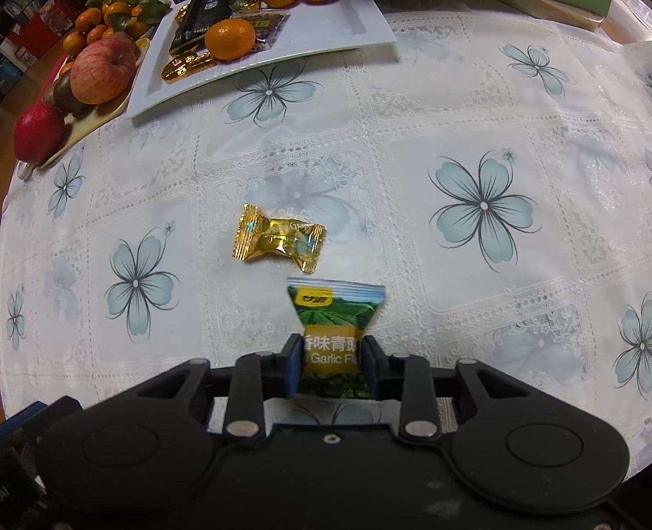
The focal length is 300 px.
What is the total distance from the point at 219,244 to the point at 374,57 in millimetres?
197

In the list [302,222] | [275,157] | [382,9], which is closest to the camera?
[302,222]

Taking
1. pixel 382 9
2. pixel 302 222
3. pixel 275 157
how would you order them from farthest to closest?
pixel 382 9 > pixel 275 157 > pixel 302 222

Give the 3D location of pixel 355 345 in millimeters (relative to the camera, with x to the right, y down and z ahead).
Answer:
(10, 35, 135)

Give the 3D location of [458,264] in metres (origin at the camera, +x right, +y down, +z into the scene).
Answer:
(0.075, -0.002, 0.173)

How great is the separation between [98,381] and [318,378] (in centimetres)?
20.0

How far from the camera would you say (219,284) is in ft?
0.611

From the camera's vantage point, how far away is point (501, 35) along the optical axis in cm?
20.6

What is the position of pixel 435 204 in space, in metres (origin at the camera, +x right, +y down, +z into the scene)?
(0.064, -0.039, 0.182)

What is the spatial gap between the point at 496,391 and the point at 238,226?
0.161 metres

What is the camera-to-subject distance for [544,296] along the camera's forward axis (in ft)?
0.532

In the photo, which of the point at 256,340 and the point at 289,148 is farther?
the point at 289,148

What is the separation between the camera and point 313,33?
220 millimetres

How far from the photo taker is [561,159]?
178 mm

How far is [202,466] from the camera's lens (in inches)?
1.67

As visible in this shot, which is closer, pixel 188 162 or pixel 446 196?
pixel 446 196

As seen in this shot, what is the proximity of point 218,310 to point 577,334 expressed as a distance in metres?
0.242

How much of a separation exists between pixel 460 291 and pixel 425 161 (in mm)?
88

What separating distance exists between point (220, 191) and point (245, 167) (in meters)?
0.024

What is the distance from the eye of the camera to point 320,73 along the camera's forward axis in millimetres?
212

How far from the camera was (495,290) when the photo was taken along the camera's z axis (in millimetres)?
168

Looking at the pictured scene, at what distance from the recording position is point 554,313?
159 millimetres

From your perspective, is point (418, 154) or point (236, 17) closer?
point (418, 154)
